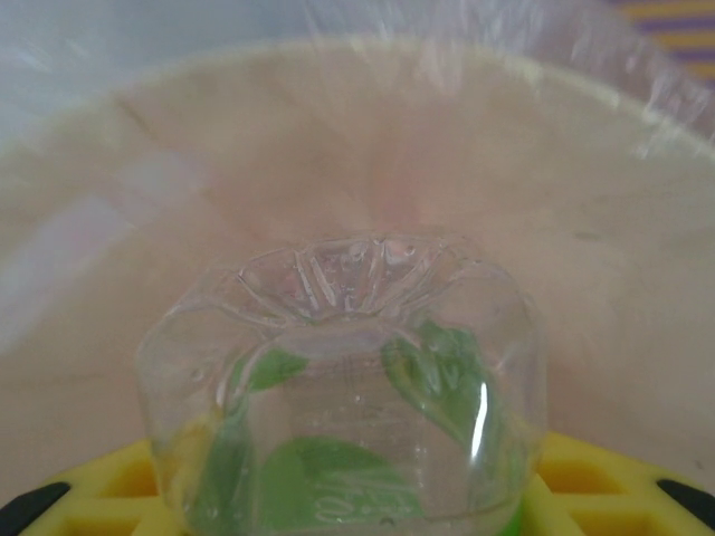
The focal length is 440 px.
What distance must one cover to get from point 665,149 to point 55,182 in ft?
0.495

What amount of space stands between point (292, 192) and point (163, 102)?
0.064 m

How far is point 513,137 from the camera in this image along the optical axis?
123mm

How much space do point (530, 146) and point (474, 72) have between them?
30 mm

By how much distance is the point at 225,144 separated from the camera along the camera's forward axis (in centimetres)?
12.7

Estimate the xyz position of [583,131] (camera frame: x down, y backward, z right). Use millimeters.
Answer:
(-36, -114, 61)

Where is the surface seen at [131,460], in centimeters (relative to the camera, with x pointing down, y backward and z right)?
(3.0, -6.9, -3.5)

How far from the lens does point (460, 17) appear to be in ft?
0.335

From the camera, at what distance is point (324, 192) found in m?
0.166

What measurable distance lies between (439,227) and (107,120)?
124mm

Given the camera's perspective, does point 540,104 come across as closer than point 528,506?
No

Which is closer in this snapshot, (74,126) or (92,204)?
(74,126)

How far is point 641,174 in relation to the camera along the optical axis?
0.380 ft

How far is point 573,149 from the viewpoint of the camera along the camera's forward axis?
0.120 m

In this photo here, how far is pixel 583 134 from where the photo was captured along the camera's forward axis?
11.4 cm

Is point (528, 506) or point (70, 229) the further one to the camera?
point (70, 229)

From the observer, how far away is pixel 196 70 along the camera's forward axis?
100 mm
